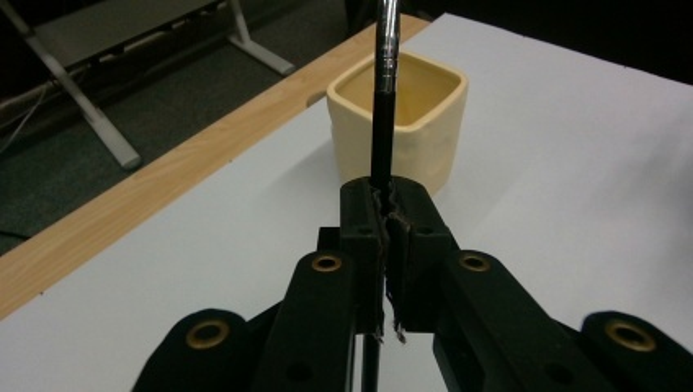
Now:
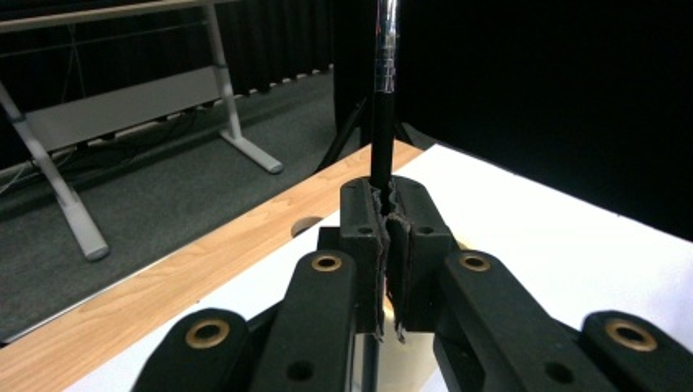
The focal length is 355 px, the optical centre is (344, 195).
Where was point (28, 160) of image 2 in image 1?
[49, 80]
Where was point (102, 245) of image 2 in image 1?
[134, 156]
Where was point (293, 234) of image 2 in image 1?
[308, 105]
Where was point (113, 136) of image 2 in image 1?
[122, 50]
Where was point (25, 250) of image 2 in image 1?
[68, 164]
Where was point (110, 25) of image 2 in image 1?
out of view
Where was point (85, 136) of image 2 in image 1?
[97, 49]
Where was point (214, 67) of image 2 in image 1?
out of view
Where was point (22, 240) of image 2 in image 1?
[63, 156]
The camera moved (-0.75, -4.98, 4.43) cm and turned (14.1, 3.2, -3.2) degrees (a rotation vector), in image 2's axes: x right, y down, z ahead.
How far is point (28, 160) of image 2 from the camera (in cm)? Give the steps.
In image 1: (49, 80)
Lens distortion: small
Corrected for the turn = (49, 80) rotated by (-14.1, -3.2, 3.2) degrees = (36, 151)
Parallax in y = 151 - 160 = -9 px, too small to triangulate
Estimated depth ≈ 164.5 cm
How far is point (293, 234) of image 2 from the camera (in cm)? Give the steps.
In image 1: (308, 105)
Lens distortion: small
Corrected for the turn = (308, 105) rotated by (-14.1, -3.2, 3.2) degrees = (292, 192)
Parallax in y = 192 - 234 = -42 px
Pixels from centre = 192 - 195 = -3 px
Depth = (focal length * move down - pixels from centre * move ahead) / parallax = (355 * (-4.98) - (-3) * 4.43) / (-42) = (-1767.9 - (-13.29)) / (-42) = -1754.61 / (-42) = 41.8 cm
